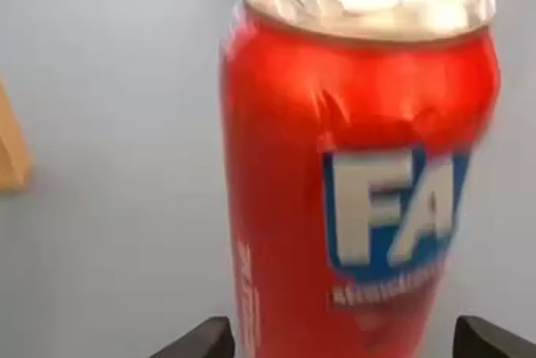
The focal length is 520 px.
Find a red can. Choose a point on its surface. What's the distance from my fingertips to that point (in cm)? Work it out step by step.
Where the fingertips would meet: pixel (344, 343), depth ≈ 11.0 cm
Red can: pixel (360, 75), depth ≈ 9.6 cm
Ahead = object depth - fingertip depth = 9.6 - 11.0 = -1.4 cm
Right of the fingertips ≈ 0.2 cm
Down from the fingertips ≈ -5.2 cm
Distance = sqrt(ahead^2 + right^2 + down^2) = sqrt((-1.4)^2 + 0.2^2 + (-5.2)^2) = 5.4 cm
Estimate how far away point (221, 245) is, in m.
0.22
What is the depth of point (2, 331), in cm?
18.7
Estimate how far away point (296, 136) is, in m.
0.10
